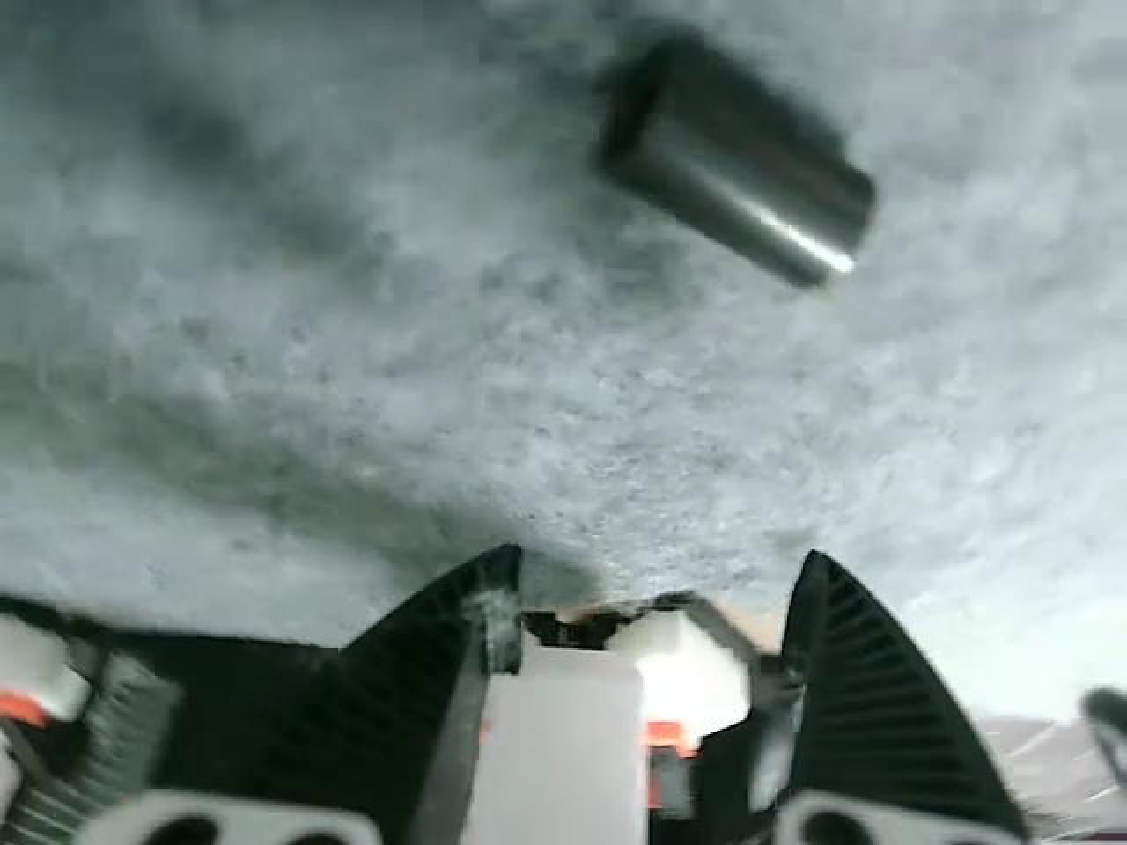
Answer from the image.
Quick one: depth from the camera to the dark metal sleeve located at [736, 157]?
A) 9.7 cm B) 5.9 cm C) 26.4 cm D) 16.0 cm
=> A)
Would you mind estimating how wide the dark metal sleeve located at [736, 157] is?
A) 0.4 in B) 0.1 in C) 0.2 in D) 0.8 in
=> D)
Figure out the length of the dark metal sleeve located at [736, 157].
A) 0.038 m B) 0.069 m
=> A)
